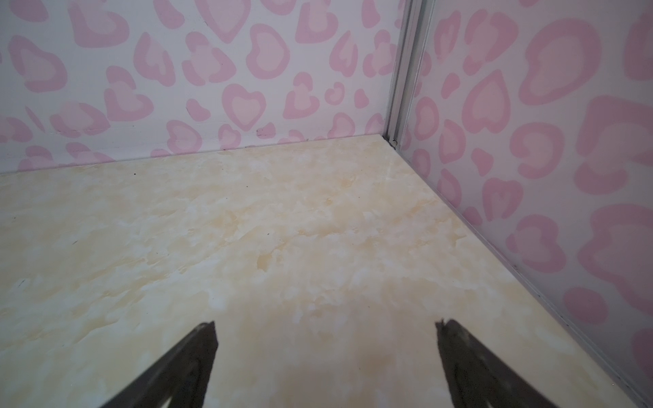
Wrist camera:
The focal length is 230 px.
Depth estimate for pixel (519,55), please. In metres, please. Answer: ~0.261 m
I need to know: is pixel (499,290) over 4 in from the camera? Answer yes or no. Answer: Yes
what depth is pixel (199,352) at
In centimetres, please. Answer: ~8.0 cm
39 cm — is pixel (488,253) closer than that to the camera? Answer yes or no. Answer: Yes
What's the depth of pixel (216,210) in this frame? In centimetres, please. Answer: ~29.2 cm
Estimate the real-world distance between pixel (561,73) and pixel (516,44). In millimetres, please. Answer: ~63 mm
